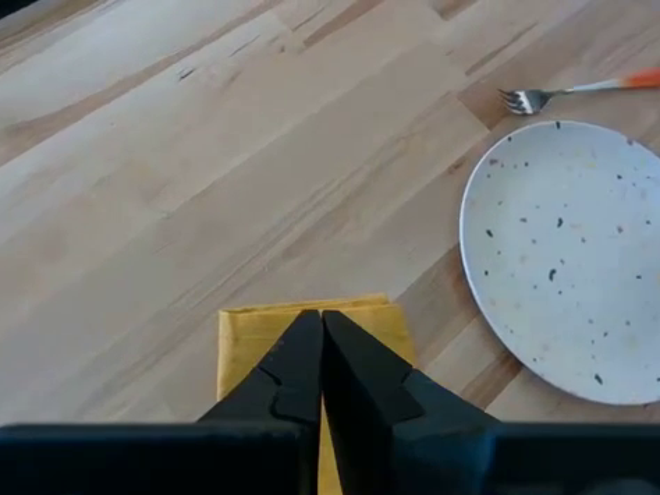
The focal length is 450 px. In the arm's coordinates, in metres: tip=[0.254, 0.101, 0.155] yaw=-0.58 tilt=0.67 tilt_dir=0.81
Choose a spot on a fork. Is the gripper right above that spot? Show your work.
Fork: pixel (527, 102)
Going straight down, the gripper lands at: (267, 372)
Offset right in the image ~ 0.202 m
Offset up in the image ~ 0.206 m
Image right, in the arm's axes = (cos(yaw), sin(yaw)) = (cos(-0.58), sin(-0.58)) = (0.836, -0.548)
Image up, in the arm's axes = (-sin(yaw), cos(yaw)) = (0.548, 0.836)
Move = offset right * image right + offset up * image up = 0.202 * (0.836, -0.548) + 0.206 * (0.548, 0.836) = (0.282, 0.062) m
Goal = tip + move = (0.254, 0.101) + (0.282, 0.062) = (0.536, 0.163) m
Distance to move = sqrt(0.282**2 + 0.062**2) = 0.289 m
Lined up (within 0.02 m)? 0.289 >= 0.02, so no
